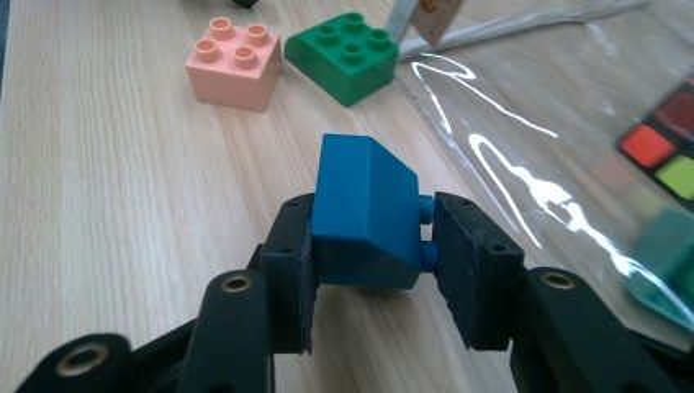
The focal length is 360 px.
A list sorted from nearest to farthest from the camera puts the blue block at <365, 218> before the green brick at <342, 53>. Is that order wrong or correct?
correct
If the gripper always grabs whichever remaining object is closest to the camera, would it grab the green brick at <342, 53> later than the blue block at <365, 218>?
yes
